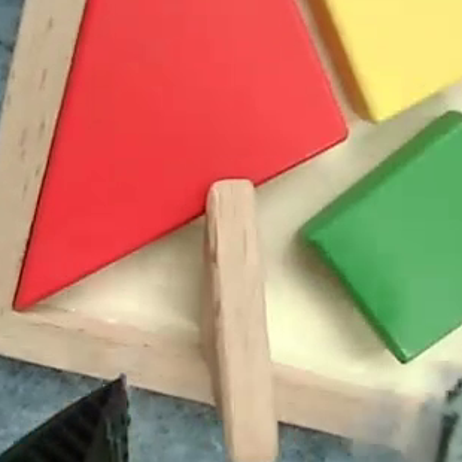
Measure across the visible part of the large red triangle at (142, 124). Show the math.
True span ≈ 3.9 cm
Edge pixels: (83, 13), (192, 219)
Span in the image = √((192 - 83)² + (219 - 13)²) = 233 px
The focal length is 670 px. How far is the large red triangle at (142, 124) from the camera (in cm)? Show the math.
Distance from the camera = focal length · true span / span in the image = 670 · 3.9 / 233 = 11.2 cm
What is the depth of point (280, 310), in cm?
13.7
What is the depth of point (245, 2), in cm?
11.1
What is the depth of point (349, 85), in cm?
11.9
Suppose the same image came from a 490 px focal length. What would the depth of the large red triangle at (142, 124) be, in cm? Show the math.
Distance from the camera = focal length · true span / span in the image = 490 · 3.9 / 233 = 8.2 cm
